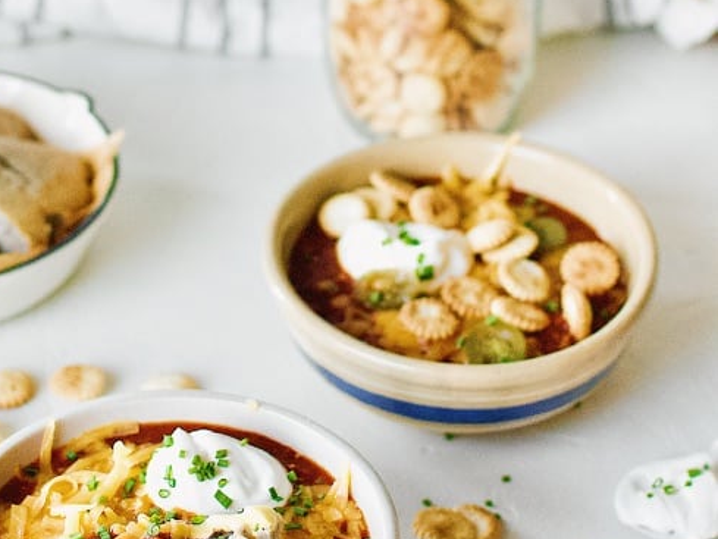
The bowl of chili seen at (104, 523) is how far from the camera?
31.7 inches
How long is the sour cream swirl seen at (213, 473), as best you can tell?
1.8 inches
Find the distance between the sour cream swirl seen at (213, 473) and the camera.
32.0 inches
